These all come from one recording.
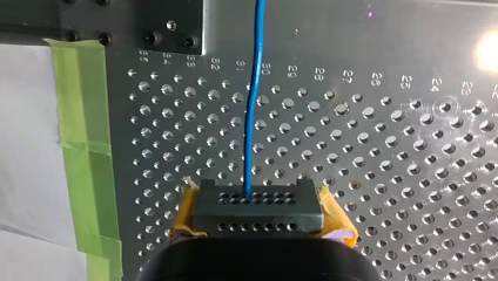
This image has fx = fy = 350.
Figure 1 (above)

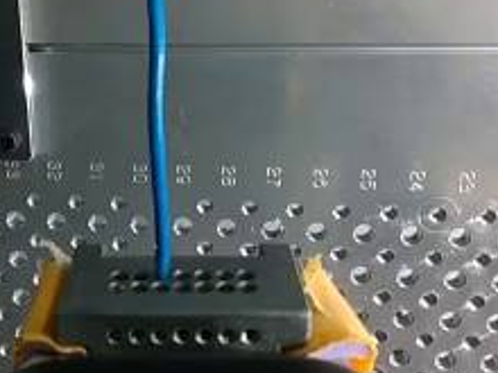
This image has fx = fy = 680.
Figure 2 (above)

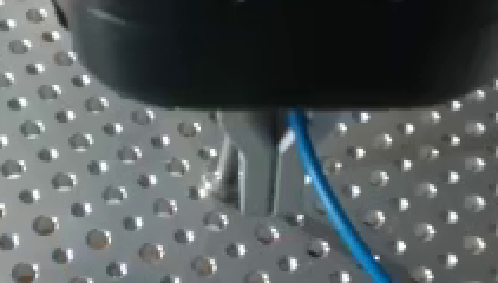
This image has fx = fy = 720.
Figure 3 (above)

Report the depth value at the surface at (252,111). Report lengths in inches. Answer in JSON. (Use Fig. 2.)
{"value_in": 11.6}
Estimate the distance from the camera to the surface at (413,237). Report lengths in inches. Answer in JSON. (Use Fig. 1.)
{"value_in": 11.4}
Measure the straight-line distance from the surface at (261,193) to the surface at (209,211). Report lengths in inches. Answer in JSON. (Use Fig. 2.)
{"value_in": 1.0}
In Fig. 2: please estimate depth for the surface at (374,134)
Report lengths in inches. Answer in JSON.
{"value_in": 11.6}
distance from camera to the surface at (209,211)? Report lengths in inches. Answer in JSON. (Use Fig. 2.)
{"value_in": 12.1}
